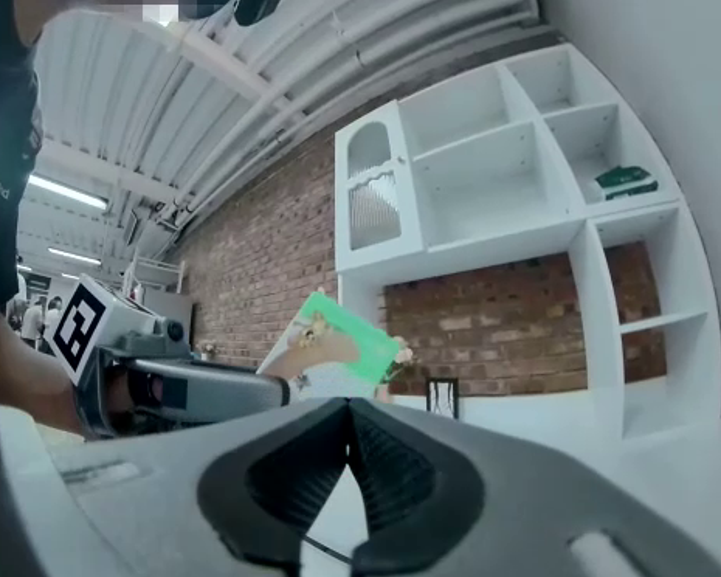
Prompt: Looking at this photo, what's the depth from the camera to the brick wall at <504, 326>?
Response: The brick wall at <504, 326> sits about 0.76 metres away.

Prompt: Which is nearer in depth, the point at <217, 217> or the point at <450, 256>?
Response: I'd say the point at <450, 256>.

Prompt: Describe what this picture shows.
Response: A gripper's dark jaws point into a room with a white shelving unit against a brick wall, a bright green item held up near the middle, and a ceiling with pipes and strip lights.

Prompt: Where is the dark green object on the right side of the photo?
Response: It is on a shelf of the white shelving unit.

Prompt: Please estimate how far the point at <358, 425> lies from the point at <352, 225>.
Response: It comes to 0.74 metres.

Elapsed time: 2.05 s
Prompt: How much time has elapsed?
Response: The elapsed time is 2.05 s.

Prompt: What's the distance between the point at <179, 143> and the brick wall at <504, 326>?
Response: Around 3.17 metres.

